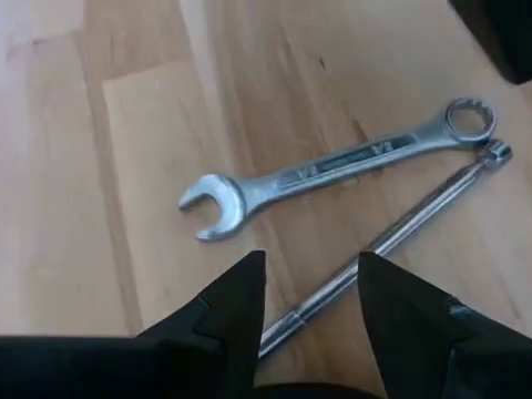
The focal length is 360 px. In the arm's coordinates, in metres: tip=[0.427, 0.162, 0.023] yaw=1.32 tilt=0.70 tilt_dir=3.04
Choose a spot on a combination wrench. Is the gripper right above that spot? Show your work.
Combination wrench: pixel (336, 170)
Going straight down, the gripper lands at: (317, 273)
Offset right in the picture ≈ 0.009 m
Offset up in the picture ≈ 0.042 m
Picture right, in the arm's axes = (cos(yaw), sin(yaw)) = (cos(1.32), sin(1.32)) = (0.248, 0.969)
Picture up, in the arm's axes = (-sin(yaw), cos(yaw)) = (-0.969, 0.248)
Move = offset right × picture right + offset up × picture up = 0.009 × (0.248, 0.969) + 0.042 × (-0.969, 0.248) = (-0.038, 0.019) m
Goal = tip + move = (0.427, 0.162) + (-0.038, 0.019) = (0.389, 0.181) m
Length of the move = √((-0.038)² + 0.019²) = 0.042 m
Lined up (within 0.02 m)? 0.042 ≥ 0.02, so no
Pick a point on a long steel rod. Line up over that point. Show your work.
Long steel rod: pixel (389, 237)
Going straight down, the gripper lands at: (317, 273)
Offset right in the picture ≈ 0.028 m
Offset up in the picture ≈ 0.013 m
Picture right, in the arm's axes = (cos(yaw), sin(yaw)) = (cos(1.32), sin(1.32)) = (0.248, 0.969)
Picture up, in the arm's axes = (-sin(yaw), cos(yaw)) = (-0.969, 0.248)
Move = offset right × picture right + offset up × picture up = 0.028 × (0.248, 0.969) + 0.013 × (-0.969, 0.248) = (-0.006, 0.030) m
Goal = tip + move = (0.427, 0.162) + (-0.006, 0.030) = (0.421, 0.192) m
Length of the move = √((-0.006)² + 0.030²) = 0.031 m
Lined up before the move (within 0.02 m)? 0.031 ≥ 0.02, so no
